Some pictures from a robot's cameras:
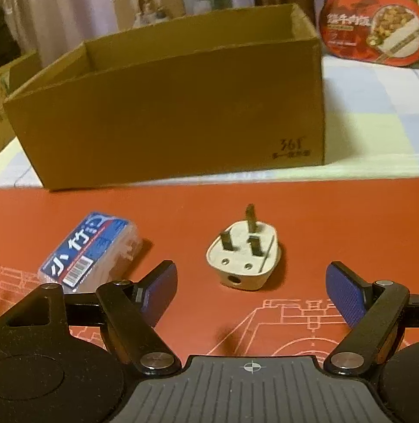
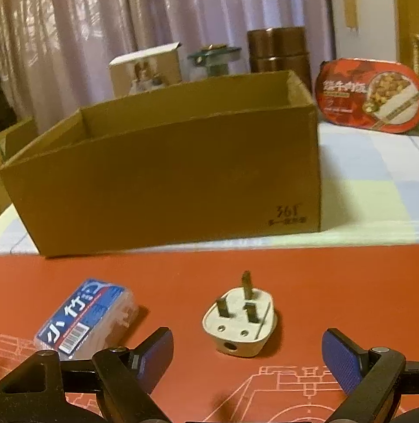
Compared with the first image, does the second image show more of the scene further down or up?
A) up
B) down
A)
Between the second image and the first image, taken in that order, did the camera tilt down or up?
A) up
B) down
B)
